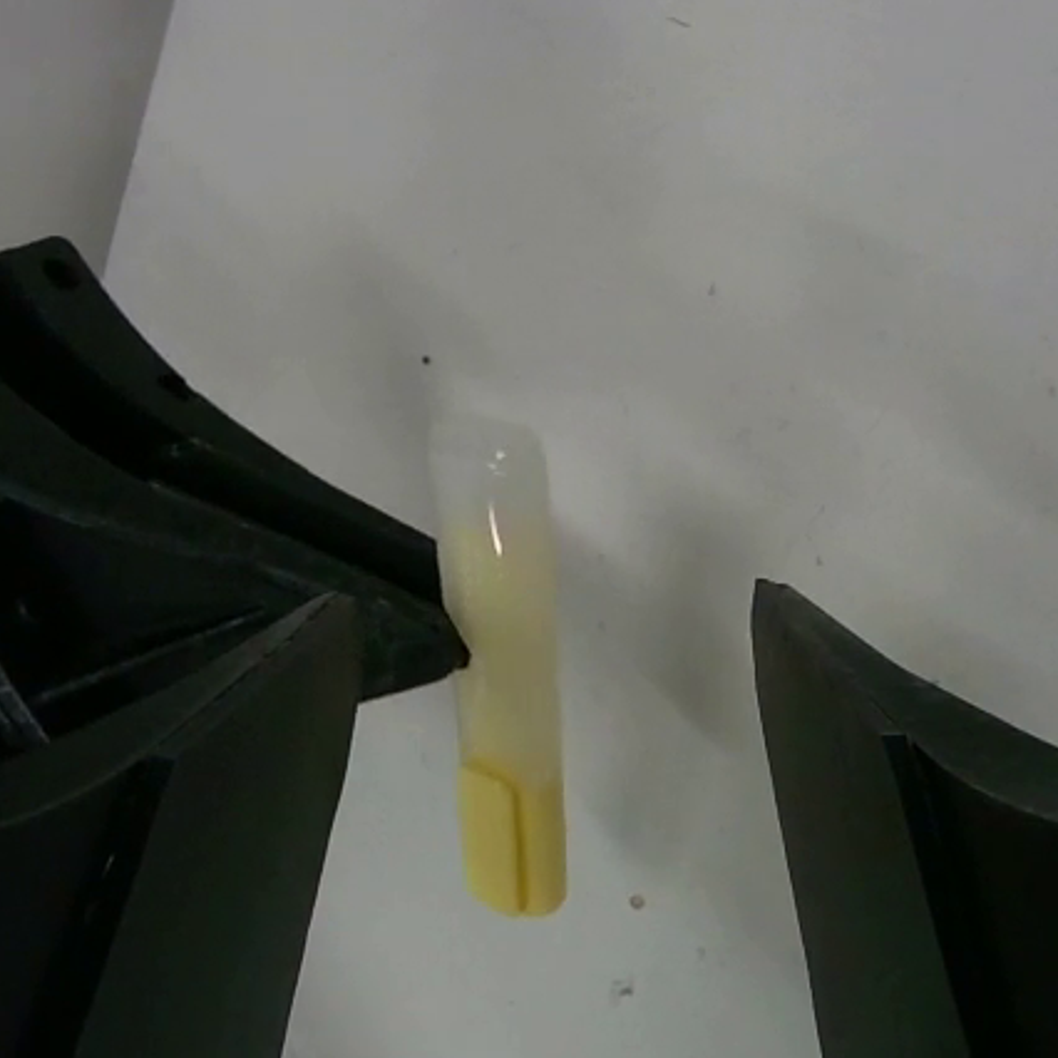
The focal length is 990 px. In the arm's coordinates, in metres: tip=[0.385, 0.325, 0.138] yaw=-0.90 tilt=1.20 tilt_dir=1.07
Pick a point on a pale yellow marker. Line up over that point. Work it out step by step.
Pale yellow marker: at (490, 468)
Where the gripper would land: (899, 615)
Error right in the image ≈ -0.029 m
Error up in the image ≈ 0.027 m
Image right, in the arm's axes = (cos(yaw), sin(yaw)) = (cos(-0.90), sin(-0.90)) = (0.622, -0.783)
Image up, in the arm's axes = (-sin(yaw), cos(yaw)) = (0.783, 0.622)
Move = error right × image right + error up × image up = -0.029 × (0.622, -0.783) + 0.027 × (0.783, 0.622) = (0.003, 0.040) m
New position = tip + move = (0.385, 0.325) + (0.003, 0.040) = (0.388, 0.365) m
Distance to move = √(0.003² + 0.040²) = 0.040 m
Lined up already (within 0.02 m)? 0.040 ≥ 0.02, so no
